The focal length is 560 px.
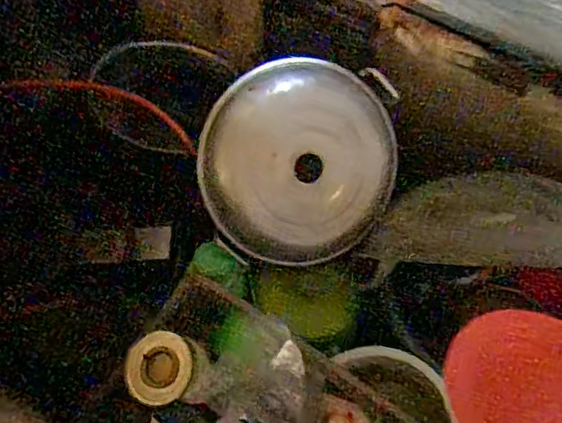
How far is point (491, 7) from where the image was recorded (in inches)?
40.59

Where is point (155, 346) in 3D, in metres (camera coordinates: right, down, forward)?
(-0.175, 0.188, 0.777)

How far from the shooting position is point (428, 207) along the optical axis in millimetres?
1049

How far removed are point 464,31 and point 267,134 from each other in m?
0.441

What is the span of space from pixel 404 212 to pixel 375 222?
5.6cm

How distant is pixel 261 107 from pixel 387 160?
25.4cm

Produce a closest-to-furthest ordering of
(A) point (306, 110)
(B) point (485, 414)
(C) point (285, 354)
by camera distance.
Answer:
1. (C) point (285, 354)
2. (B) point (485, 414)
3. (A) point (306, 110)

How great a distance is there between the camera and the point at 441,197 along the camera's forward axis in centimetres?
104.5

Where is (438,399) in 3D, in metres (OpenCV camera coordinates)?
(0.244, 0.291, 0.869)

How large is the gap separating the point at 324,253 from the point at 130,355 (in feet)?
1.329

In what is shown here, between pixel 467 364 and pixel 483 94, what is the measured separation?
0.506 metres

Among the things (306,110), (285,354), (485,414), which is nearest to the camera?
(285,354)

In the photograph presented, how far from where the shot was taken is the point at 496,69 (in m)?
1.051

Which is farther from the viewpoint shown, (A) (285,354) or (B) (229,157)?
(B) (229,157)

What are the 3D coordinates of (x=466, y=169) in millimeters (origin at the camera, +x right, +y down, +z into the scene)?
(349, -78, 1054)

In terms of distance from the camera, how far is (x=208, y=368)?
2.468 ft

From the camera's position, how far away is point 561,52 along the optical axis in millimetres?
984

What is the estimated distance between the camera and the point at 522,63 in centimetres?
102.7

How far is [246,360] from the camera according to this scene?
29.93 inches

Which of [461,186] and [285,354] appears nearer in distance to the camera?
[285,354]

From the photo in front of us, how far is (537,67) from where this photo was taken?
1016 mm

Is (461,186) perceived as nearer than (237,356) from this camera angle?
No

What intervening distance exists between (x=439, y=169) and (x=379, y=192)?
13.3cm
